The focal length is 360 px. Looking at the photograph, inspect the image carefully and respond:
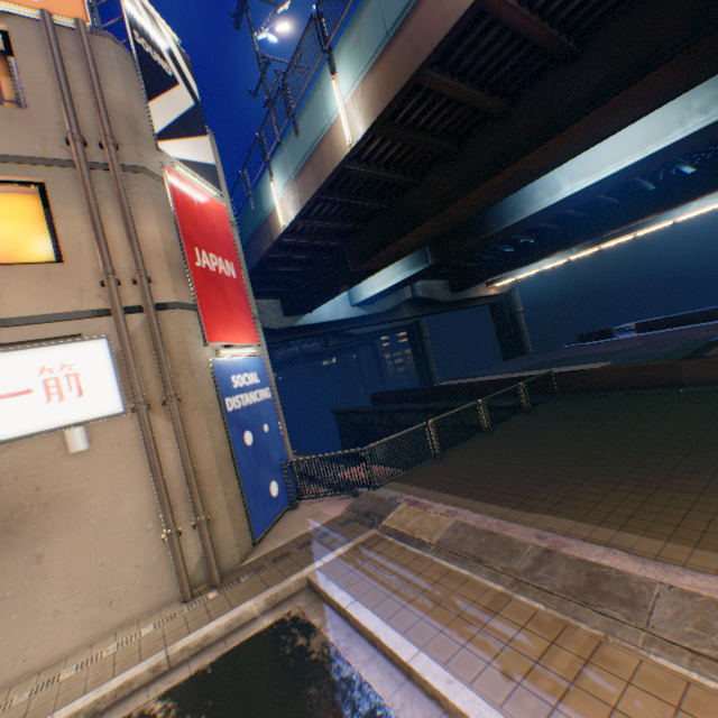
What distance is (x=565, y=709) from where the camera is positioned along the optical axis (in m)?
3.34

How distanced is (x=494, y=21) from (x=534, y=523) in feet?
32.0

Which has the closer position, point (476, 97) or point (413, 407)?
point (476, 97)

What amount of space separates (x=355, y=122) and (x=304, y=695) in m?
11.6

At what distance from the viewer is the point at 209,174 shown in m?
10.4

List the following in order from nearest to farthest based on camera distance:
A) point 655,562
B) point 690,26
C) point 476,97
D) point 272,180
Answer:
point 655,562 < point 690,26 < point 476,97 < point 272,180

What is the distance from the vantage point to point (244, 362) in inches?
381

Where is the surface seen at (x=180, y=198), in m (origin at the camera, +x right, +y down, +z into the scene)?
(-4.31, -3.88, 8.66)

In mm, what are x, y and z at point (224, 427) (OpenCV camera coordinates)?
(-3090, 1590, 8273)

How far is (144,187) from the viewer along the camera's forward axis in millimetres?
7695

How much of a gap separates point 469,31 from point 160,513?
1157cm

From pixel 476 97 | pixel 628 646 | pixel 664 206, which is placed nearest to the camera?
pixel 628 646

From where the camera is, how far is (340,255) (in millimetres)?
17359

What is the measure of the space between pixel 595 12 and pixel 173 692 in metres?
14.2

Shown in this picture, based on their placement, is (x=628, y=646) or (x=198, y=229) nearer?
(x=628, y=646)

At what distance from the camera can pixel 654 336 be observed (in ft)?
87.6

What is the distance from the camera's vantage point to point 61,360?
6.36 m

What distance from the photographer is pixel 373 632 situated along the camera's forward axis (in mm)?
4879

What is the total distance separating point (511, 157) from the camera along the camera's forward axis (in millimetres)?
9812

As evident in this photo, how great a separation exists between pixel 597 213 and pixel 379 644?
26533 mm

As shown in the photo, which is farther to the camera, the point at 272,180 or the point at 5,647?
the point at 272,180

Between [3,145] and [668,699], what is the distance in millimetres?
12026

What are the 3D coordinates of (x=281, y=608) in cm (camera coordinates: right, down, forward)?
(-134, 430, 619)
